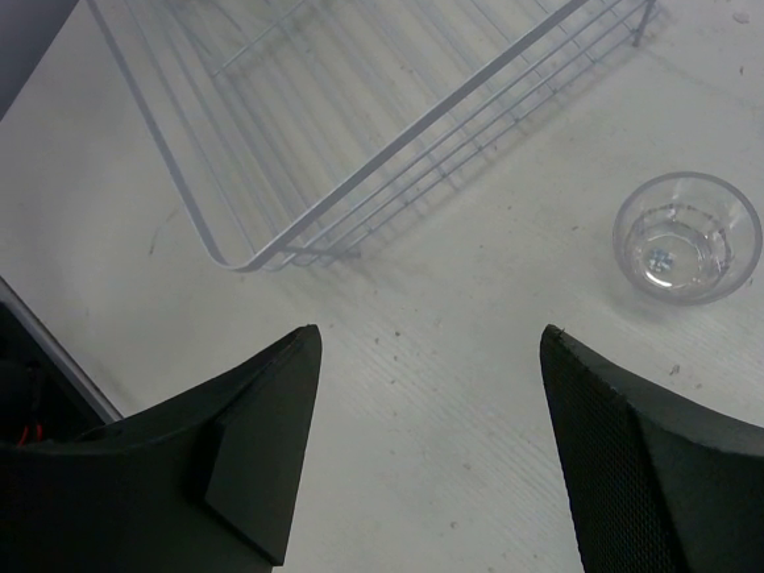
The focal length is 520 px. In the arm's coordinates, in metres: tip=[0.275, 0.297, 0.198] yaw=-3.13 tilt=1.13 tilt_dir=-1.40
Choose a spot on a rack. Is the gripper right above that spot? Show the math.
Rack: pixel (320, 84)
Spot straight below the gripper: (524, 358)
Gap right in the image ≈ -0.149 m
Gap up in the image ≈ 0.213 m
Image right, in the arm's axes = (cos(yaw), sin(yaw)) = (cos(-3.13), sin(-3.13)) = (-1.000, -0.012)
Image up, in the arm's axes = (-sin(yaw), cos(yaw)) = (0.012, -1.000)
Move = gap right × image right + gap up × image up = -0.149 × (-1.000, -0.012) + 0.213 × (0.012, -1.000) = (0.152, -0.211) m
New position = tip + move = (0.275, 0.297) + (0.152, -0.211) = (0.427, 0.086) m
Distance to move = √(0.152² + (-0.211)²) = 0.260 m
Lined up (within 0.02 m)? 0.260 ≥ 0.02, so no
